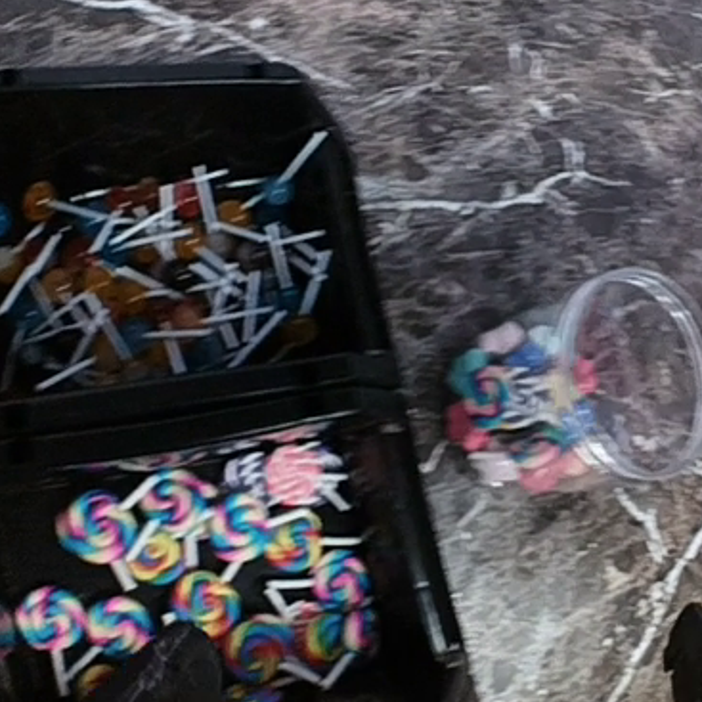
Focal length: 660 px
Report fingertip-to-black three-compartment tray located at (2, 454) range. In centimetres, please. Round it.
13
